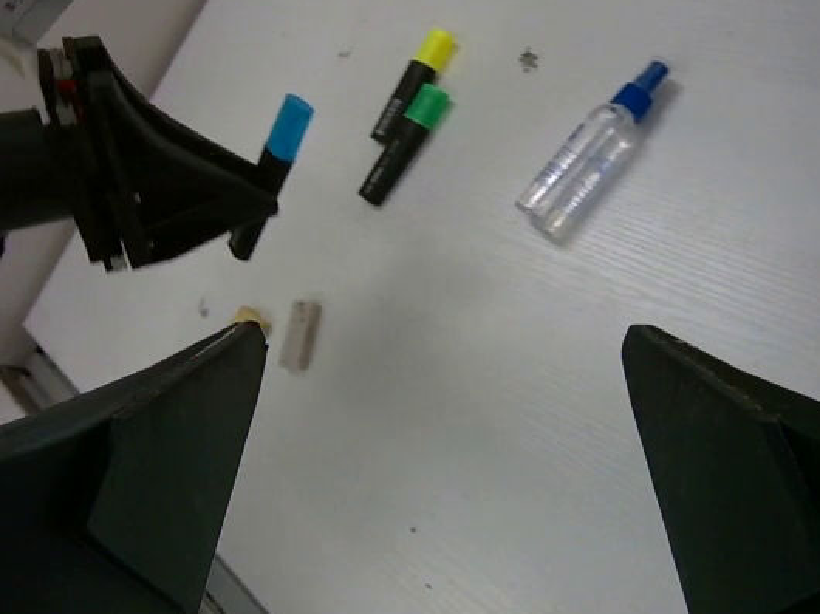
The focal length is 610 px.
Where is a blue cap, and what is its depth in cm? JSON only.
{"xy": [633, 98], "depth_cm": 38.2}
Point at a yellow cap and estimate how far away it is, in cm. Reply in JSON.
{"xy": [437, 51], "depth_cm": 49.8}
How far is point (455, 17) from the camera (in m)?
0.519
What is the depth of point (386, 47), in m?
0.551
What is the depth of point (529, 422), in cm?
36.9
